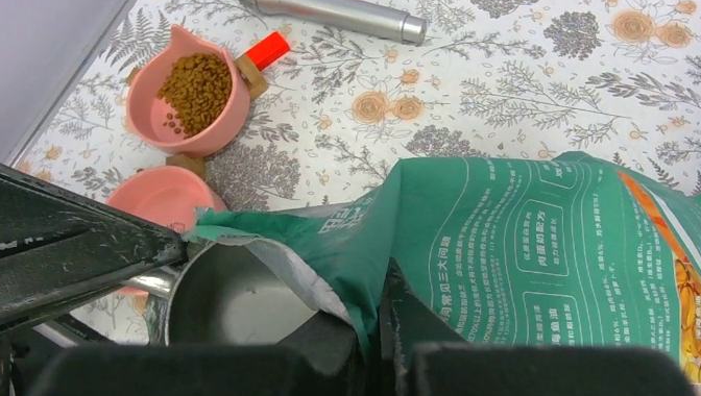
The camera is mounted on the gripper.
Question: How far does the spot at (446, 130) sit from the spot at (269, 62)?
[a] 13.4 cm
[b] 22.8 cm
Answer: b

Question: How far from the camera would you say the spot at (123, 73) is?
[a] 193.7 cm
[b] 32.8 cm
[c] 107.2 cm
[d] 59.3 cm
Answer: d

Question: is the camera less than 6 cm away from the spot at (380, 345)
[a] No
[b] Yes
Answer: a

